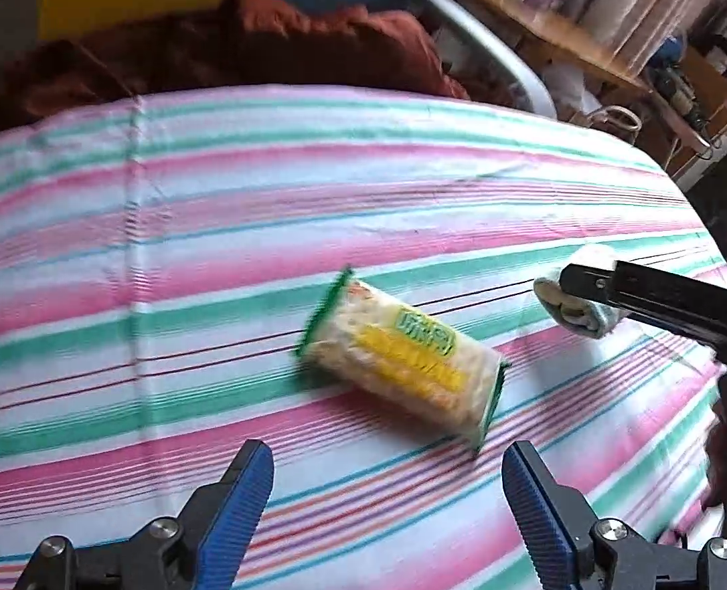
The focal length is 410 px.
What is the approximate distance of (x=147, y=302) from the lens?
18.9cm

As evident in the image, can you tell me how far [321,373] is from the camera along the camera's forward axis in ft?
0.647

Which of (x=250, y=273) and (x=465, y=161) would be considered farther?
(x=465, y=161)

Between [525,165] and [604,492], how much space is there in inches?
11.64

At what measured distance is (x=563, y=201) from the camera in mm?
354

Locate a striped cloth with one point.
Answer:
(188, 243)

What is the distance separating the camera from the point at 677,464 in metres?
0.232

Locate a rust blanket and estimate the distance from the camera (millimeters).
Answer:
(229, 43), 445 millimeters

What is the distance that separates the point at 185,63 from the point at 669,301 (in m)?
0.576

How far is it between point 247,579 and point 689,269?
54.1cm

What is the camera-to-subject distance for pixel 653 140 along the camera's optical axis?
1.294 m

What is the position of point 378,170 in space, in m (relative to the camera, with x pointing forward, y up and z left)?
(0.290, 0.091, -0.010)

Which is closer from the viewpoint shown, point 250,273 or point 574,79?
point 250,273

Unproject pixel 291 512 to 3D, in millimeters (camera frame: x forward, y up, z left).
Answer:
(158, -93, 32)

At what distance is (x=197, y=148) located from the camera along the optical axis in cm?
25.4

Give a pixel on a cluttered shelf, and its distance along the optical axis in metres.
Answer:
[531, 2], 0.847 metres

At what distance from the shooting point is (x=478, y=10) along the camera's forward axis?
75.4 centimetres

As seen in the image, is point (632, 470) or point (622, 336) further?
point (622, 336)

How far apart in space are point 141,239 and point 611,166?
52.2 centimetres

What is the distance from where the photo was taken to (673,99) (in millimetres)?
1047
